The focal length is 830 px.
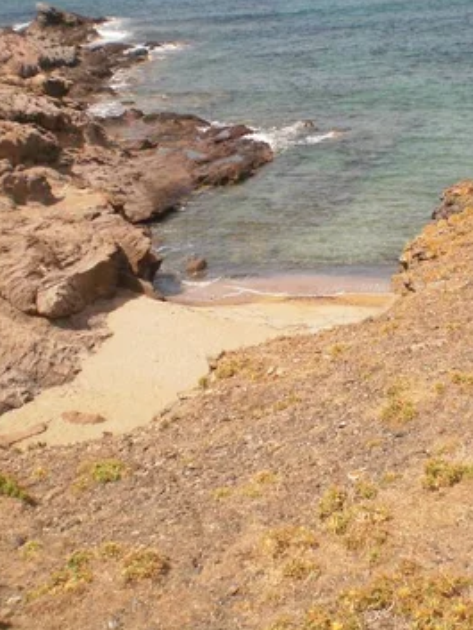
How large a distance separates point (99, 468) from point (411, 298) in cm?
1062

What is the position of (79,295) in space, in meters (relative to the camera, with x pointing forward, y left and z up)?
(27.35, 5.15, 0.67)

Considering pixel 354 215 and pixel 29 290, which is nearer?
pixel 29 290

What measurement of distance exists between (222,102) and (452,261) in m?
38.1

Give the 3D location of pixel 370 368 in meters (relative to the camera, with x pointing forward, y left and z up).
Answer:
(19.56, -3.14, -1.24)

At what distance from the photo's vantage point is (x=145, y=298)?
2911 cm

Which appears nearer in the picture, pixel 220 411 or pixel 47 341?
pixel 220 411

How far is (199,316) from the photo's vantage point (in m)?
28.3

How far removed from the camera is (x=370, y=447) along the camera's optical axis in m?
16.1

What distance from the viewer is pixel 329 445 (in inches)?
655

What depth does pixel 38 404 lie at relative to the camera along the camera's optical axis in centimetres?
2319

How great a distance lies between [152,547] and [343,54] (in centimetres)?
6406

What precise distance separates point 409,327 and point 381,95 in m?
40.6

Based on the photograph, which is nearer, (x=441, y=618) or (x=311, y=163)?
(x=441, y=618)

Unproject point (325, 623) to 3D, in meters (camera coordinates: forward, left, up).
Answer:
(11.31, -1.18, -4.03)

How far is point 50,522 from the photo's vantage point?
1586 cm

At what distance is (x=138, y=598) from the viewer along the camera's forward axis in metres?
13.0

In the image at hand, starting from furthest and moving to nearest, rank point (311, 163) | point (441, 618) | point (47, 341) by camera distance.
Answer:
1. point (311, 163)
2. point (47, 341)
3. point (441, 618)

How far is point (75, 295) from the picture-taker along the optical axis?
88.9ft

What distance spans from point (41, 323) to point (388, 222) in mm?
18527

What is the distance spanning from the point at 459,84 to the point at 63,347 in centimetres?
4348

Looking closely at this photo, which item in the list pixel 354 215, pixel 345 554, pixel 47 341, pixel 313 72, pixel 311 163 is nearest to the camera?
pixel 345 554

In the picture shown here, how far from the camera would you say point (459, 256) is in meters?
25.3
